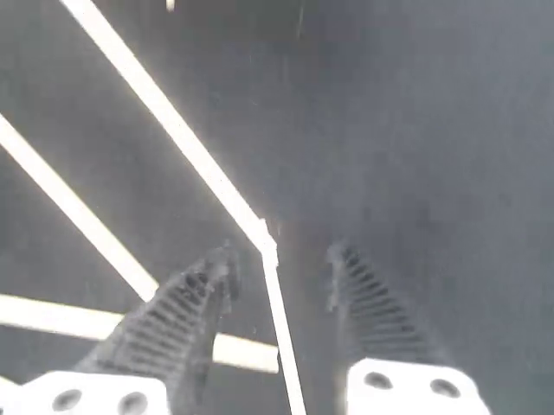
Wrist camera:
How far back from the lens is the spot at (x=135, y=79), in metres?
0.211 meters
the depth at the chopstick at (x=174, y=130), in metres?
0.214 meters
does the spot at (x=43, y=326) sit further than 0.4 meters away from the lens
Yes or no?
no
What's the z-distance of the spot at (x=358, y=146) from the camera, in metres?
0.236 meters
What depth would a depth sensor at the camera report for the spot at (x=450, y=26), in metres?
0.256 meters
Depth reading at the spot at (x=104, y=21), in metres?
0.209 meters
